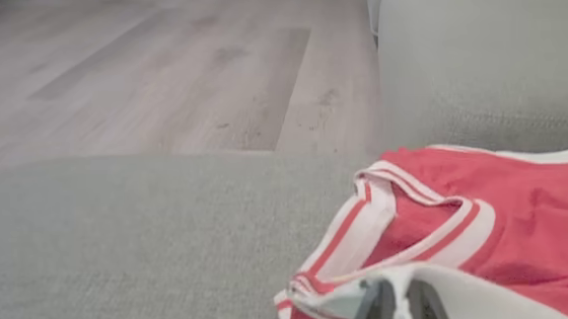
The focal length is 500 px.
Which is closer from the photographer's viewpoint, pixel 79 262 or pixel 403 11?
pixel 79 262

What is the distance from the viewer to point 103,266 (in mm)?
249

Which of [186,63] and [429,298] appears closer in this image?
[429,298]

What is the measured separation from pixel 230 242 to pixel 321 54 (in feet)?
5.704

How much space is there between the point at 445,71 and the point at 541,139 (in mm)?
166

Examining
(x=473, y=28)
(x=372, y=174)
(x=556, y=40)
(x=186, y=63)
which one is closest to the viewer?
(x=372, y=174)

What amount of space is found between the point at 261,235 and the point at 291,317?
0.273 feet

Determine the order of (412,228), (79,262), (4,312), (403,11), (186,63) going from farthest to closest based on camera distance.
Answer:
(186,63), (403,11), (79,262), (4,312), (412,228)

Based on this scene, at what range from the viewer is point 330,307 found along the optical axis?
0.531 feet

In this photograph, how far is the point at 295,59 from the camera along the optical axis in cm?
186.7

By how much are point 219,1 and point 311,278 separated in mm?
2753

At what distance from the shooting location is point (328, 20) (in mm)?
2409

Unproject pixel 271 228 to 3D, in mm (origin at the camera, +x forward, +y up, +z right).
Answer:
(265, -36, -7)

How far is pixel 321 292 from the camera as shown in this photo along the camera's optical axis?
6.91 inches

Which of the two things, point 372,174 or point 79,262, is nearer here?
point 79,262

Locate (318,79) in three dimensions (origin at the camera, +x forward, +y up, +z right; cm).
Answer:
(166.4, 25.1, 11.6)

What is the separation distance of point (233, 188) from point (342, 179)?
66 millimetres

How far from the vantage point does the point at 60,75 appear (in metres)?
1.765

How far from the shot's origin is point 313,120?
1.379m

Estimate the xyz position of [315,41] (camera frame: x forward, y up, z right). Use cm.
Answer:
(208.9, 46.1, 13.5)

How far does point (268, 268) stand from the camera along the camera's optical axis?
230mm

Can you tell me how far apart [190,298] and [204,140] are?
1.086 metres

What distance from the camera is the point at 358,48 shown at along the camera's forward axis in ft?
6.483
